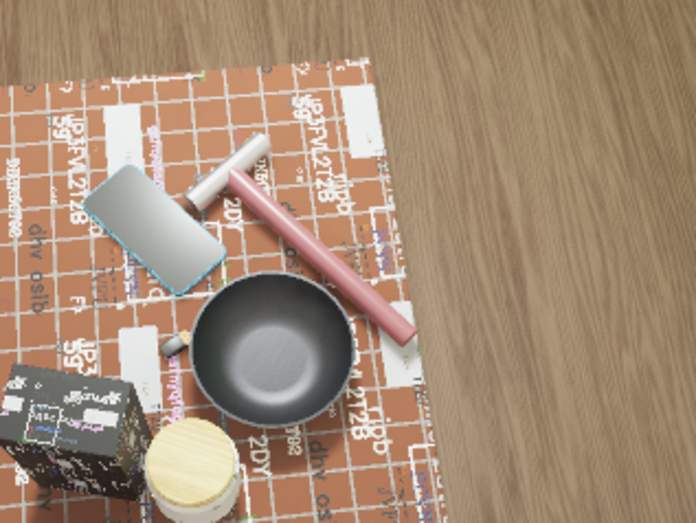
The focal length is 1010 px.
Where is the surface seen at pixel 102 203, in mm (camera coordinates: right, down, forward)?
(-264, -62, 1074)

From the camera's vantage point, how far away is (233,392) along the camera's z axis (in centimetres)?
99.8

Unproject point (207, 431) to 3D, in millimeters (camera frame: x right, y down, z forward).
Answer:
(-127, 153, 890)

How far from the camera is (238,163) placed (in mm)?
1088

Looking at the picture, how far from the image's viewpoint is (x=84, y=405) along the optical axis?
80.2 centimetres

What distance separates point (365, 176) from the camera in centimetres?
112.4

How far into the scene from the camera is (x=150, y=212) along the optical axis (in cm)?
107.4

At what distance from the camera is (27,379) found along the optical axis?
80.7 centimetres

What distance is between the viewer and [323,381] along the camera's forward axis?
100.7 centimetres

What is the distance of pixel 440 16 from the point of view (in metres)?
2.350

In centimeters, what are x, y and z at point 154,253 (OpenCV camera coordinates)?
(-20.4, -0.8, 105.4)

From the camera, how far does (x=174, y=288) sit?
1040 mm
